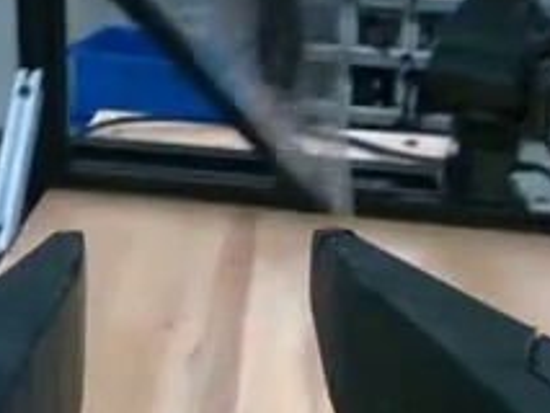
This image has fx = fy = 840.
sensor-to-point x=455, y=107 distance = 69cm
point x=246, y=238 distance from point x=140, y=89 = 173cm
point x=132, y=169 distance from lens = 72cm
point x=14, y=140 depth value = 64cm
point x=458, y=94-point x=140, y=89 closer to camera = point x=458, y=94
closer: point x=453, y=367 or point x=246, y=238 = point x=453, y=367
